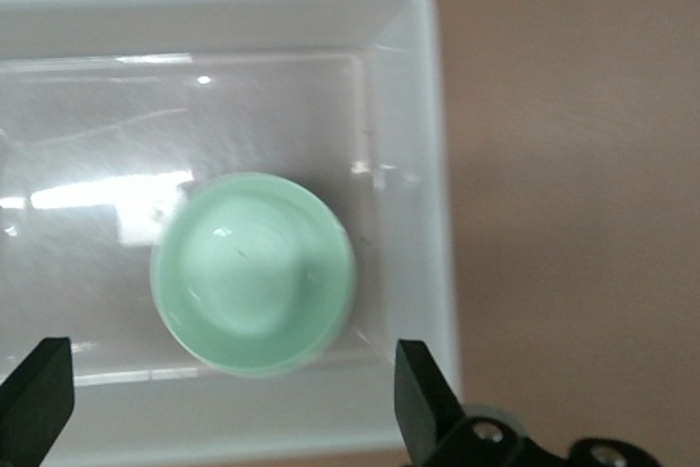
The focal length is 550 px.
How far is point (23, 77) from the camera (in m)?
0.372
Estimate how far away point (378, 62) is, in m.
0.372
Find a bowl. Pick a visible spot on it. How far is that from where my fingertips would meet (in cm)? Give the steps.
Where the fingertips would meet: pixel (234, 373), depth ≈ 16.4 cm
Bowl: pixel (253, 273), depth ≈ 37.8 cm
Forward = object depth - fingertip depth = 37.8 - 16.4 = 21.4 cm
Right of the fingertips ≈ 0.0 cm
Down from the fingertips ≈ 1.2 cm
Distance = √(forward² + right² + down²) = √(21.4² + 0.0² + 1.2²) = 21.4 cm
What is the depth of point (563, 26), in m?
0.396
